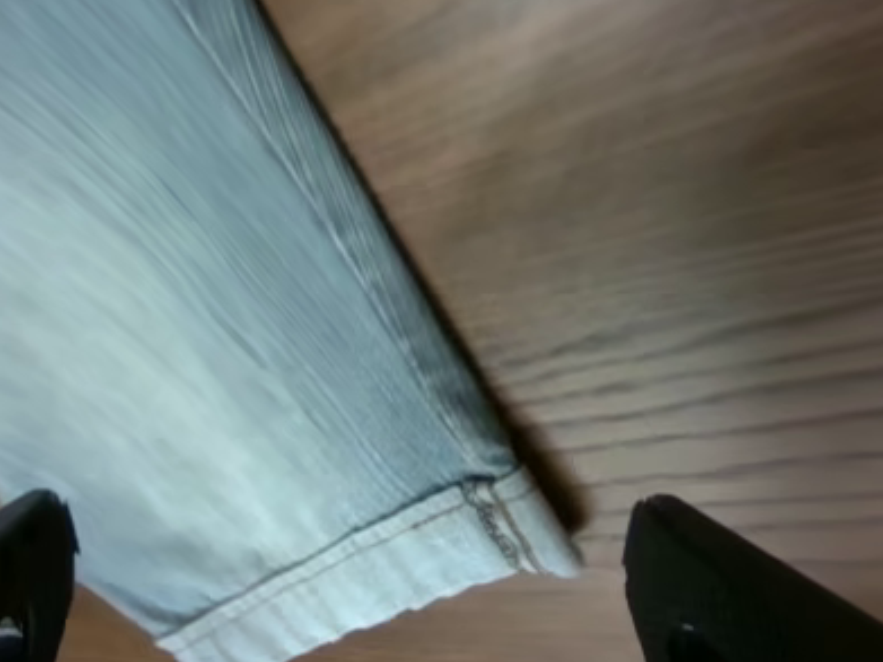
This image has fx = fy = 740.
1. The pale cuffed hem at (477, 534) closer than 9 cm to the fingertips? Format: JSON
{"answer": false}
